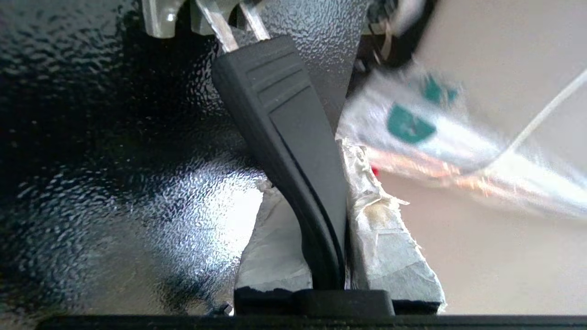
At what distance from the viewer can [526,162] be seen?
19.51 inches

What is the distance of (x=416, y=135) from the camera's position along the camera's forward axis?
0.508 meters

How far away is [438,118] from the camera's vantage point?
0.504 m

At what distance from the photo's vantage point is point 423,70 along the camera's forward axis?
0.677 metres

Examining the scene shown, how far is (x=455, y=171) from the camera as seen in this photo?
524 mm

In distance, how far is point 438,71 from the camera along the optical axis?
0.671m

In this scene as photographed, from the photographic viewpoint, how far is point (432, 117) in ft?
1.654
